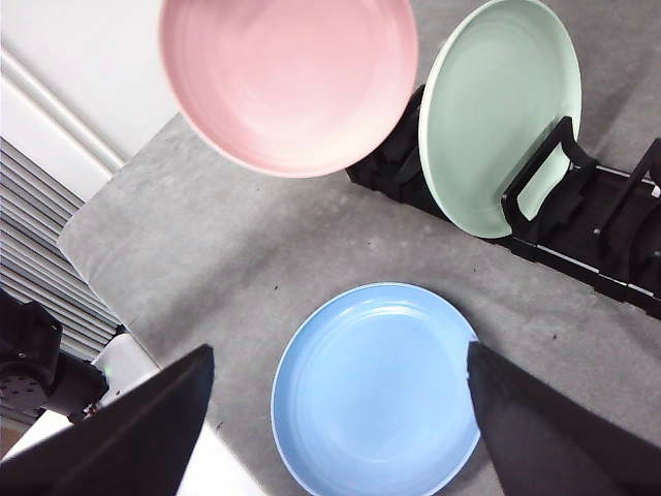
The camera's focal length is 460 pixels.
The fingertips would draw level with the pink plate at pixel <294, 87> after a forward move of 311 millimeters.
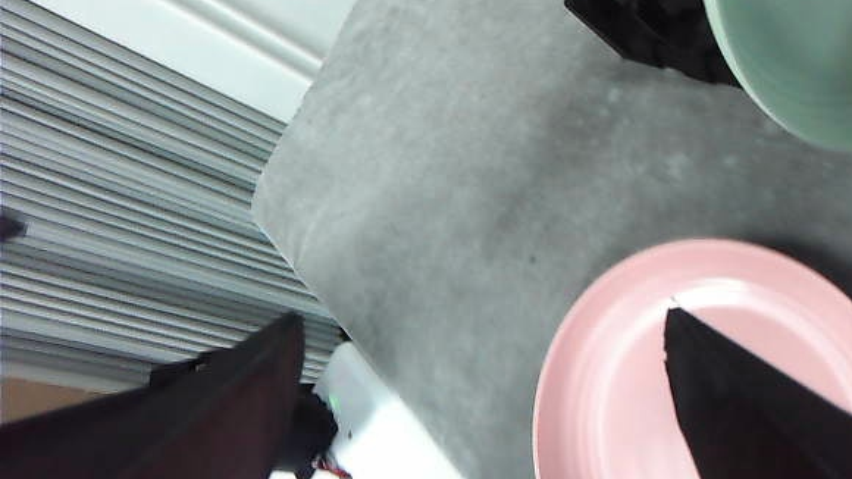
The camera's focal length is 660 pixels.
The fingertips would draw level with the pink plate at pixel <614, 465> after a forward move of 191 millimeters.
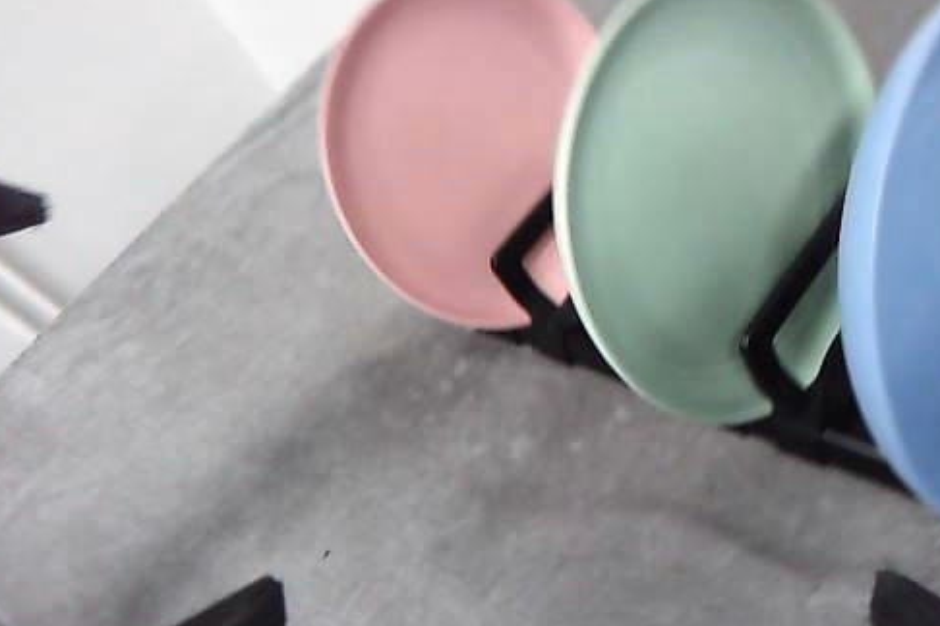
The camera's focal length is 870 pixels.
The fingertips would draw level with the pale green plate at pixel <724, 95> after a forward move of 307 millimeters.
